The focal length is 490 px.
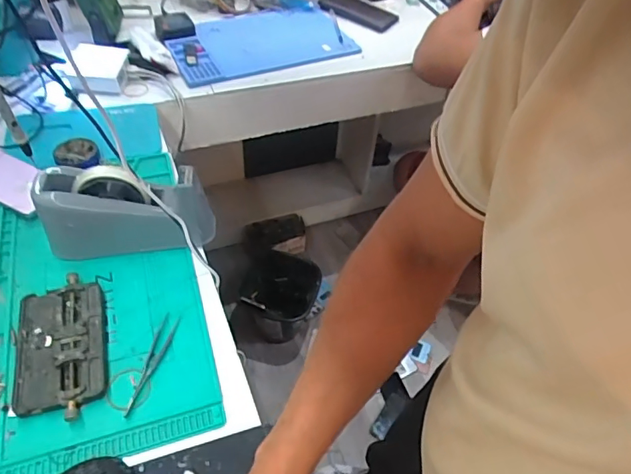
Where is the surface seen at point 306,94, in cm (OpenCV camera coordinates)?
(-1.8, -29.3, 100.5)

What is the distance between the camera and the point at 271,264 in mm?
1429

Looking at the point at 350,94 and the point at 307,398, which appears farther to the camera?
the point at 350,94

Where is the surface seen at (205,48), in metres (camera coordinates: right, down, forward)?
(-0.227, -0.389, 1.023)

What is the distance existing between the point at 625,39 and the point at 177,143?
901 millimetres

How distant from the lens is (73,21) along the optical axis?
3.258 ft

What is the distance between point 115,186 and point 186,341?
0.209 metres

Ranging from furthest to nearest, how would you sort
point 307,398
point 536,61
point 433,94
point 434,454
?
point 433,94 → point 307,398 → point 434,454 → point 536,61

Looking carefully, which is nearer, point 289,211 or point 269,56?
point 269,56

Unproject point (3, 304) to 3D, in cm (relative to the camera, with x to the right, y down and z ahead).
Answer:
(-37.8, 8.3, 61.0)

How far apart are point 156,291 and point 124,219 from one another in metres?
0.100

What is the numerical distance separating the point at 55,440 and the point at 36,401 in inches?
1.80

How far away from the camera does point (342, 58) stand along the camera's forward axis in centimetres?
104.6

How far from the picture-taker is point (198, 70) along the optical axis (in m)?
0.975

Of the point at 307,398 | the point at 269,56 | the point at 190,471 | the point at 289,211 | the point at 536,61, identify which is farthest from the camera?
the point at 289,211

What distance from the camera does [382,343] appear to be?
1.323ft

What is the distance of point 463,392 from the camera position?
29.5cm

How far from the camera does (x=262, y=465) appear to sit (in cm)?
42.5

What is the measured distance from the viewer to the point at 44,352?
0.554m

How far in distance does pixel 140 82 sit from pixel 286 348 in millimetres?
831

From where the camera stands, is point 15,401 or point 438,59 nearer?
point 15,401

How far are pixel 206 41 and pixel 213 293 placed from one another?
0.638 metres

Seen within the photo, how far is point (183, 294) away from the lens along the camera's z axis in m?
0.632
